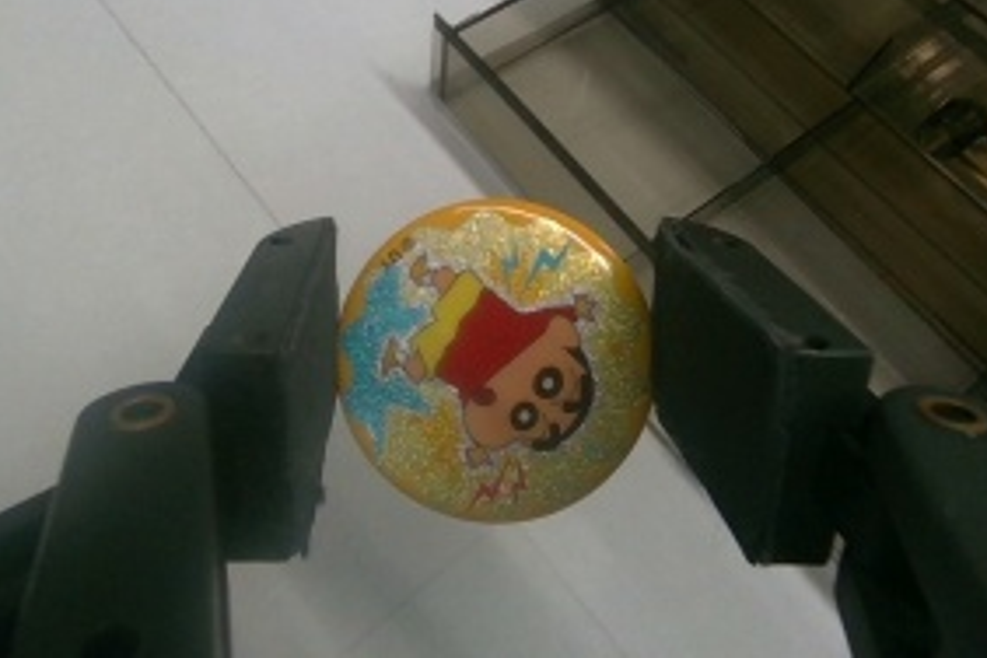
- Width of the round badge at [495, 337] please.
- 0.036 metres
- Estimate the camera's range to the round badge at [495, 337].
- 0.086 metres
